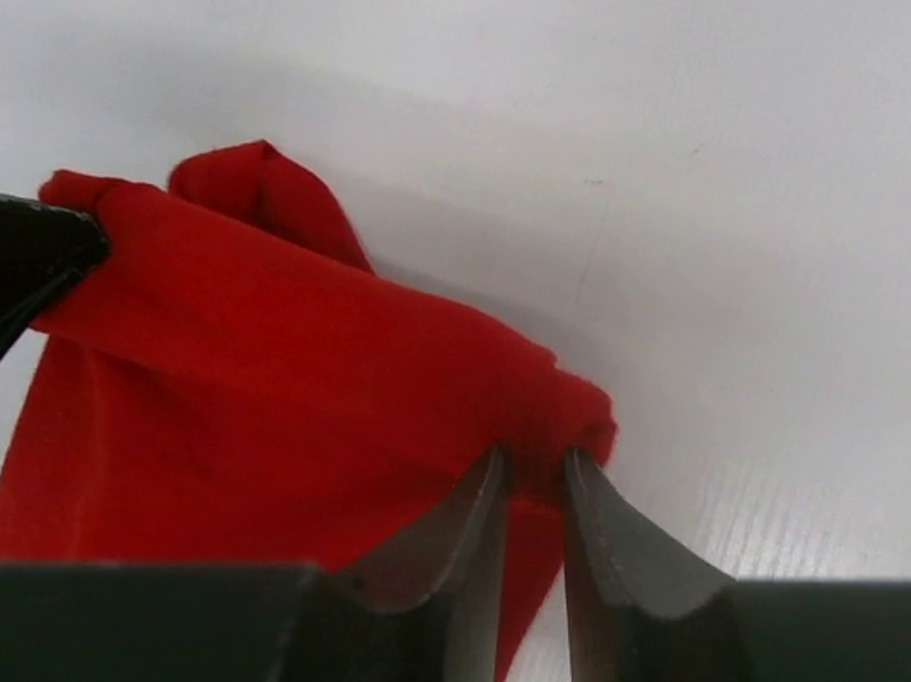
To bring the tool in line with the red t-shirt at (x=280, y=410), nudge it left.
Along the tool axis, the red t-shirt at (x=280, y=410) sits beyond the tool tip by 0.019 metres.
